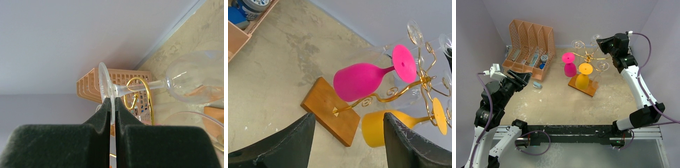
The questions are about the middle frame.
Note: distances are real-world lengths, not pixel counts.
| range point (277,157) to point (406,135) | 0.060 metres. |
| camera-nearest of point (406,135) and point (374,30) | Point (406,135). |
| point (242,114) depth estimate | 0.456 metres. |
| range point (242,114) to point (249,45) | 0.176 metres. |
